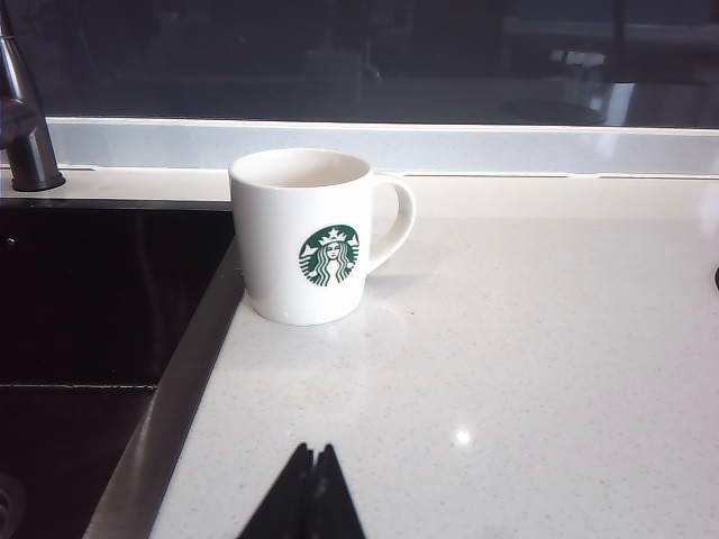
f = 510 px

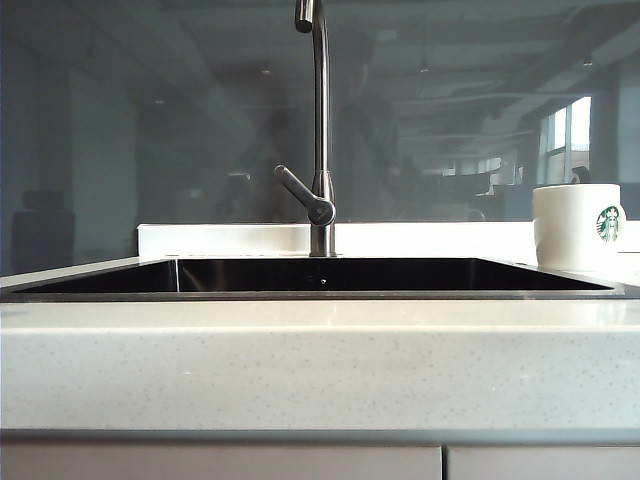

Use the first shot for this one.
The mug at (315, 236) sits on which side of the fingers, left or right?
Left.
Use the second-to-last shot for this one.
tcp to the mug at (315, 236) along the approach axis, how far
18.5 cm.
